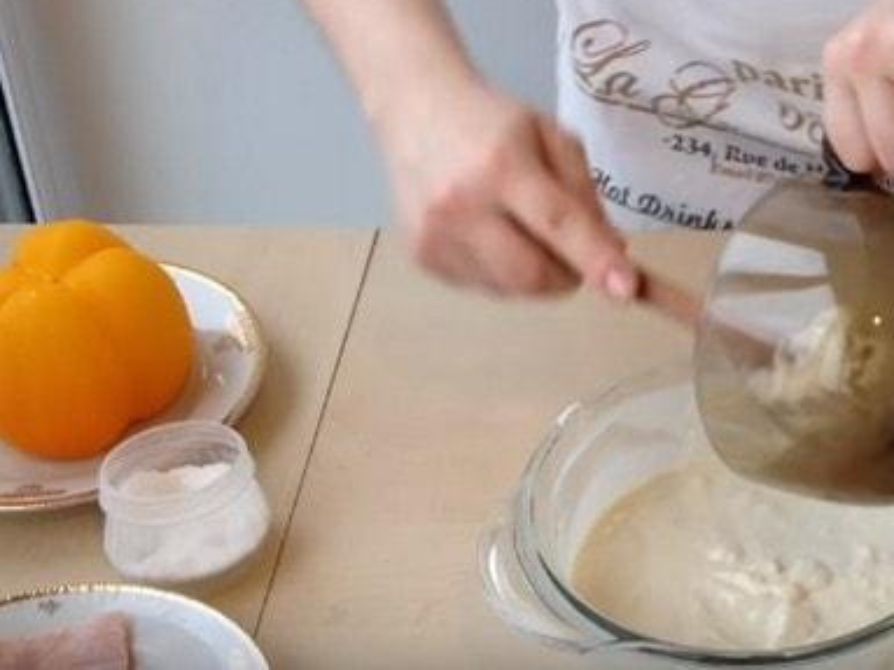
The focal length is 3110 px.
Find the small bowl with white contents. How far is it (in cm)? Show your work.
Pixel: (183, 505)
Edges: (103, 533), (255, 477)
Size in pixels = √((255 - 103)² + (533 - 477)²) = 162 px
True size ≈ 6.1 cm
Depth = focal length × true size / size in pixels = 3110 × 6.1 / 162 = 117.1 cm
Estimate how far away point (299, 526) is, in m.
1.189
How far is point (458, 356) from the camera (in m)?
1.279
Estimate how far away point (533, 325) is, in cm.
129.5
